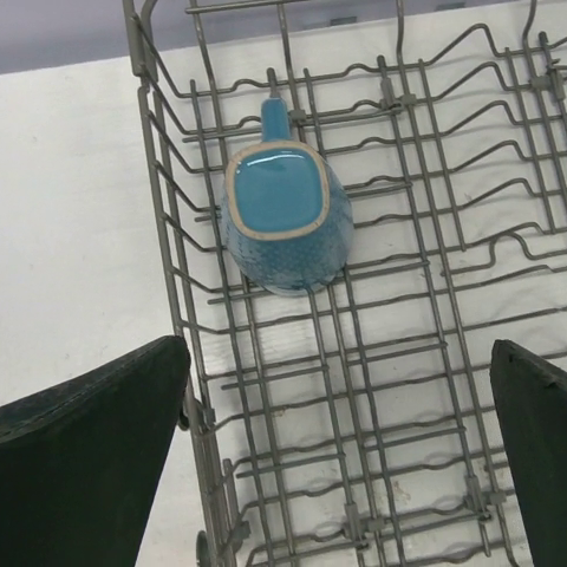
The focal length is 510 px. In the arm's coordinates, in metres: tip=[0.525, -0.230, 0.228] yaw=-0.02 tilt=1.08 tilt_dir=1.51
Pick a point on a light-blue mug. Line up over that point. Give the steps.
Light-blue mug: pixel (286, 221)
Going straight down, the gripper lands at: (325, 370)
Gap right in the picture ≈ -0.022 m
Gap up in the picture ≈ 0.068 m
Picture right, in the arm's axes = (cos(yaw), sin(yaw)) = (cos(-0.02), sin(-0.02)) = (1.000, -0.020)
Picture up, in the arm's axes = (-sin(yaw), cos(yaw)) = (0.020, 1.000)
Move = gap right · picture right + gap up · picture up = -0.022 · (1.000, -0.020) + 0.068 · (0.020, 1.000) = (-0.021, 0.068) m
Target = tip + move = (0.525, -0.230) + (-0.021, 0.068) = (0.504, -0.162) m
Length of the move = √((-0.021)² + 0.068²) = 0.071 m
Already lined up (within 0.02 m)? 0.071 ≥ 0.02, so no
